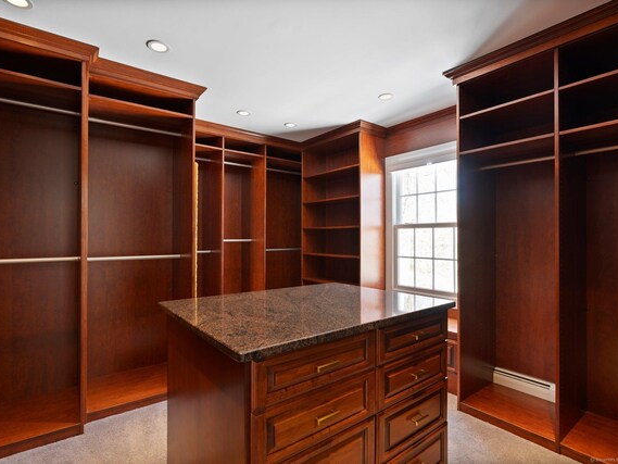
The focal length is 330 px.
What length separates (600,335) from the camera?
2.49 meters

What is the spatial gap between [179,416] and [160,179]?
2.47 meters

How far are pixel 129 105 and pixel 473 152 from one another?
2769mm

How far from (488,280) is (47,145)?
12.7 ft

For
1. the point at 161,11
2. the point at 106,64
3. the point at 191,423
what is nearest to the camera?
the point at 191,423

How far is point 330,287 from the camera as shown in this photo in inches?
90.2

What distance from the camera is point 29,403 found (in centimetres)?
251

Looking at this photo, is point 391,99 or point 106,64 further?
point 391,99

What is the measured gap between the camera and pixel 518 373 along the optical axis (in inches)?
114

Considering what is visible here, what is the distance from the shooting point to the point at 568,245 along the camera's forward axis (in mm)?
2339

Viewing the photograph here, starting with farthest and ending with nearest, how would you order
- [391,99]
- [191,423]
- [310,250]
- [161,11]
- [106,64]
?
[310,250]
[391,99]
[106,64]
[161,11]
[191,423]

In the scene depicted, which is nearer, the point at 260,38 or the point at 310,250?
the point at 260,38

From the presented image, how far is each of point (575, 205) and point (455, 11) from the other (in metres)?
1.58

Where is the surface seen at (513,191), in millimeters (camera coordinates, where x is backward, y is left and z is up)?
(-2929, -1750, 344)

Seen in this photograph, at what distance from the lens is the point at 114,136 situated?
3.11 metres

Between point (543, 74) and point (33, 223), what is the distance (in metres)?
4.04

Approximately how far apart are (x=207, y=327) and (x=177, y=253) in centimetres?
224

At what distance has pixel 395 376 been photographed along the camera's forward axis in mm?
1508

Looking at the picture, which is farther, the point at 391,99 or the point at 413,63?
the point at 391,99

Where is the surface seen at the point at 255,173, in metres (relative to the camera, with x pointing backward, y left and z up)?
(-4.41, 0.71, 0.77)

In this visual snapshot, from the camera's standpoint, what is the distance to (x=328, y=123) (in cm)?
394

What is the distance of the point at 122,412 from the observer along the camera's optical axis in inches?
100

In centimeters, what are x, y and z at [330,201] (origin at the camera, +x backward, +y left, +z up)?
(-453, -29, 41)
